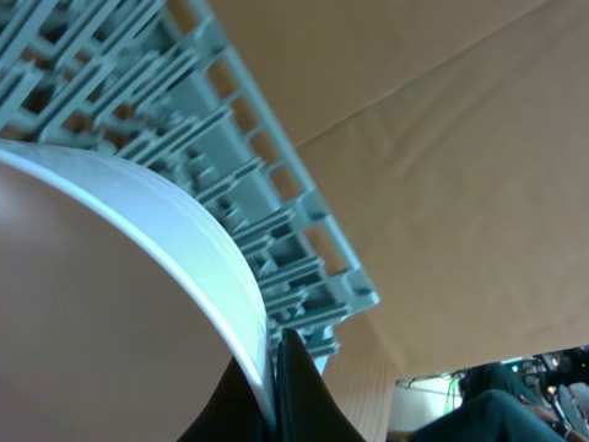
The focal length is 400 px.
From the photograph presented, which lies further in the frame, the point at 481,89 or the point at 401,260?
the point at 401,260

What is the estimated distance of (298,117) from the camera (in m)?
0.550

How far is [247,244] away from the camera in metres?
0.412

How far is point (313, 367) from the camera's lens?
76mm

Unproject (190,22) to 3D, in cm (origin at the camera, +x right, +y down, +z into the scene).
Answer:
(-10.0, -19.2, 37.6)

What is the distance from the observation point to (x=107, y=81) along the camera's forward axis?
31.7 centimetres

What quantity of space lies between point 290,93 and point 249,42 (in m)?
0.087

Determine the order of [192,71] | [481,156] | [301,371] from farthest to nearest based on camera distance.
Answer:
1. [481,156]
2. [192,71]
3. [301,371]

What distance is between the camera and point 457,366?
2.070 ft

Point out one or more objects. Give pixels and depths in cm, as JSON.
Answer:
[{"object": "pale bowl", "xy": [22, 283], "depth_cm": 12.4}]

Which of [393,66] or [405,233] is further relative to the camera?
[405,233]

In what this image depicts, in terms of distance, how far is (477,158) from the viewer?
19.78 inches

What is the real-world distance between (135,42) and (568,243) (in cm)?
53.7

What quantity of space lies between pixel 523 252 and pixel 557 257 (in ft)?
0.122

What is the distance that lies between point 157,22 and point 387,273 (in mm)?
445

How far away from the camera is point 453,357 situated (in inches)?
24.69

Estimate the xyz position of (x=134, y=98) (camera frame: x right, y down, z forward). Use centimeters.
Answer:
(-14.8, -11.3, 35.7)

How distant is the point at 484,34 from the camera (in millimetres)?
450
